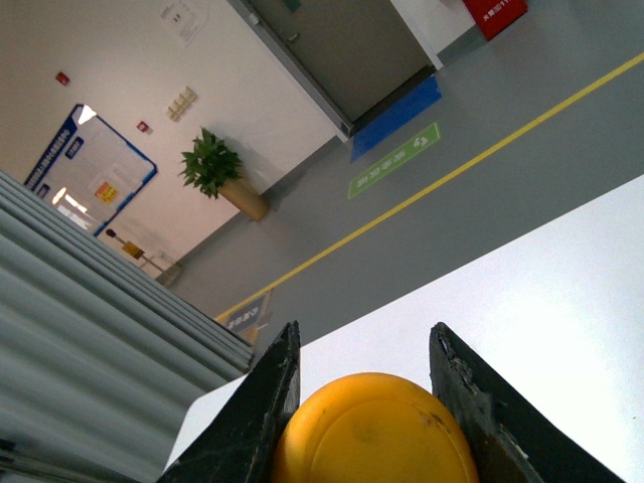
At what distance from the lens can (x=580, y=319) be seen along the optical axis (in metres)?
0.37

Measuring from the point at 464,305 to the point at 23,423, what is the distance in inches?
61.44

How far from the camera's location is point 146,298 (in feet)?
6.39

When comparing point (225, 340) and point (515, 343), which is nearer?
point (515, 343)

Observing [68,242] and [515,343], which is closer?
[515,343]

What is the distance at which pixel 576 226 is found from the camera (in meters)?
0.43

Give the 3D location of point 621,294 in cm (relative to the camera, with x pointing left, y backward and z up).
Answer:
(-26.6, -35.4, -4.3)

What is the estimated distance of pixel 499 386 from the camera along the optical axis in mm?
75

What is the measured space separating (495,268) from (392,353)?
0.16 meters

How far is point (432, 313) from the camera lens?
19.79 inches

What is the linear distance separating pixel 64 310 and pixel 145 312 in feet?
1.14

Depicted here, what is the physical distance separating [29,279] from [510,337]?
1818 millimetres

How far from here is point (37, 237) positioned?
1663 millimetres

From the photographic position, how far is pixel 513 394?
0.239 ft

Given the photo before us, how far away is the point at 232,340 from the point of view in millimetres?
2245

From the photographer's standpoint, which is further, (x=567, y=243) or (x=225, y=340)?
(x=225, y=340)

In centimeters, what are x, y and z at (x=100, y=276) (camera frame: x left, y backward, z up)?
(102.3, -182.6, -13.7)

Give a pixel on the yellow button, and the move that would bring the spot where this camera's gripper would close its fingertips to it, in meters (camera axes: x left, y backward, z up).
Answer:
[372, 428], offset (0.000, 0.034, -0.008)

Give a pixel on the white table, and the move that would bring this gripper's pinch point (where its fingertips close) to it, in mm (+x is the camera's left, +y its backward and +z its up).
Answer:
[564, 293], offset (-231, -293, -24)
